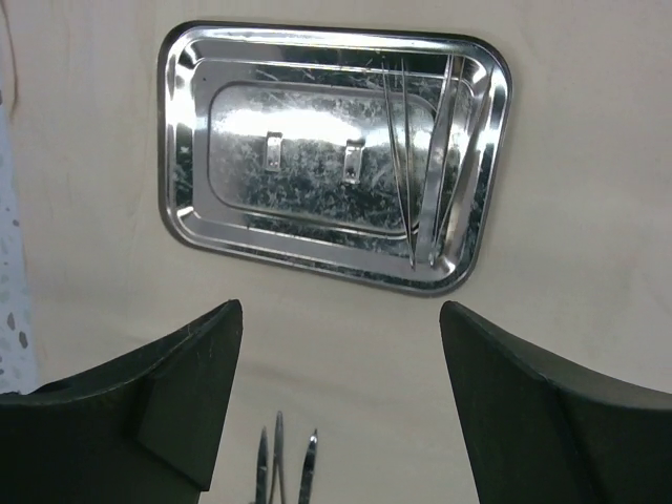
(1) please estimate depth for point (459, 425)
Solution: 31.0 cm
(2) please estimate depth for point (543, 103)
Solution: 24.0 cm
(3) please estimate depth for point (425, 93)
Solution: 25.6 cm
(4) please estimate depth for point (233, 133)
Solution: 30.1 cm
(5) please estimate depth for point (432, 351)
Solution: 30.1 cm
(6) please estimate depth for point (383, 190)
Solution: 28.0 cm
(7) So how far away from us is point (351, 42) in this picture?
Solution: 25.9 cm
